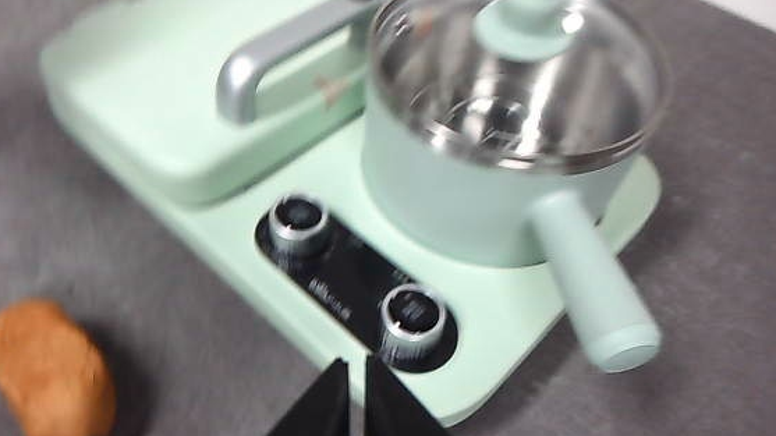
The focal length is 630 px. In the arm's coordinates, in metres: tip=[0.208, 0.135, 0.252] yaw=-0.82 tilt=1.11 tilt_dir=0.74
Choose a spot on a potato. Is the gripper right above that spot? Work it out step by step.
Potato: at (48, 378)
Where the gripper would land: below the image
Gap right in the image ≈ -0.148 m
Gap up in the image ≈ 0.095 m
Image right, in the arm's axes = (cos(yaw), sin(yaw)) = (cos(-0.82), sin(-0.82)) = (0.682, -0.731)
Image up, in the arm's axes = (-sin(yaw), cos(yaw)) = (0.731, 0.682)
Move = gap right × image right + gap up × image up = -0.148 × (0.682, -0.731) + 0.095 × (0.731, 0.682) = (-0.031, 0.173) m
New position = tip + move = (0.208, 0.135) + (-0.031, 0.173) = (0.177, 0.308) m
Length of the move = √((-0.031)² + 0.173²) = 0.176 m
Lined up (within 0.02 m)? 0.176 ≥ 0.02, so no
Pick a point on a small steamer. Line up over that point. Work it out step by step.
Small steamer: at (495, 162)
Where the gripper would land: below the image
Gap right in the image ≈ 0.068 m
Gap up in the image ≈ 0.161 m
Image right, in the arm's axes = (cos(yaw), sin(yaw)) = (cos(-0.82), sin(-0.82)) = (0.682, -0.731)
Image up, in the arm's axes = (-sin(yaw), cos(yaw)) = (0.731, 0.682)
Move = gap right × image right + gap up × image up = 0.068 × (0.682, -0.731) + 0.161 × (0.731, 0.682) = (0.164, 0.060) m
New position = tip + move = (0.208, 0.135) + (0.164, 0.060) = (0.372, 0.195) m
Length of the move = √(0.164² + 0.060²) = 0.175 m
Already lined up (within 0.02 m)? 0.175 ≥ 0.02, so no
